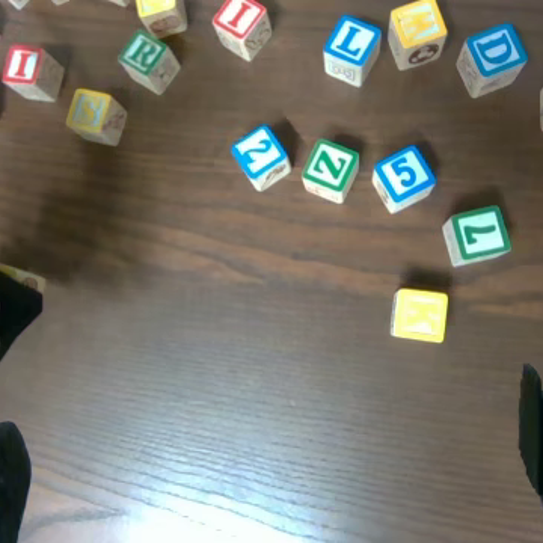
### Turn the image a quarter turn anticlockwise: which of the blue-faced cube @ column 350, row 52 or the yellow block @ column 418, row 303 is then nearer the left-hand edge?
the blue-faced cube

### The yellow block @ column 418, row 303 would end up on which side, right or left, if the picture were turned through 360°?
right

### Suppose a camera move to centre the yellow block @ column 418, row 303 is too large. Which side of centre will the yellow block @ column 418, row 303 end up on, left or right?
left

